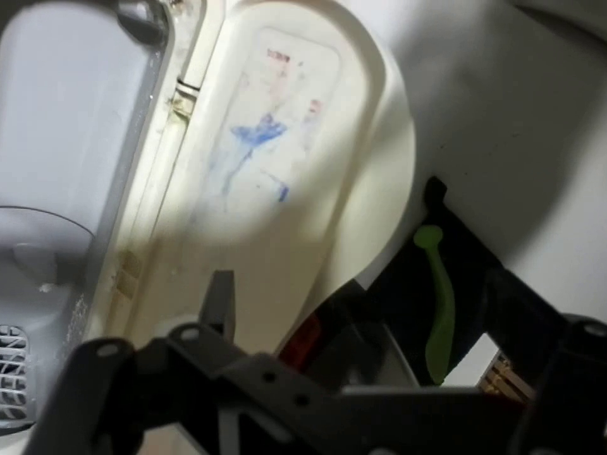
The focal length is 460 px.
Question: Along the viewing direction, how far away is the open grey tray @ (55, 139)?
Answer: 22.3 centimetres

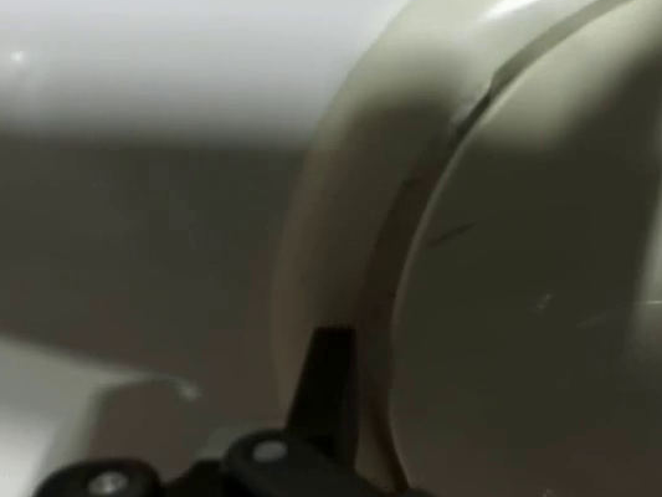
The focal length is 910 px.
Question: Along the viewing direction, how far away is the panel @ (589, 314)?
Answer: 17.5 centimetres

